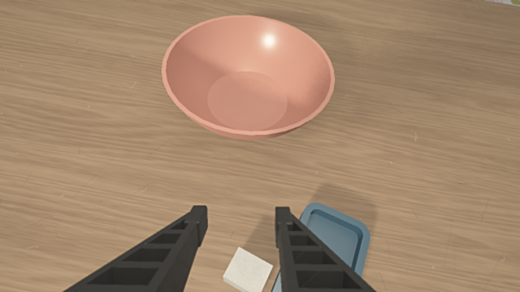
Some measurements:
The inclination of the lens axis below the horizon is 56 degrees.
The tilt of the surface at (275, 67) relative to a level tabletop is 42 degrees.
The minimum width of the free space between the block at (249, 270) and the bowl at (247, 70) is 0.070 metres.
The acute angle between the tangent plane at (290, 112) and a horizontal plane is 38 degrees.
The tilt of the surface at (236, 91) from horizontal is 0 degrees.
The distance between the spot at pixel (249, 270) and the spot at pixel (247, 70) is 0.181 metres.
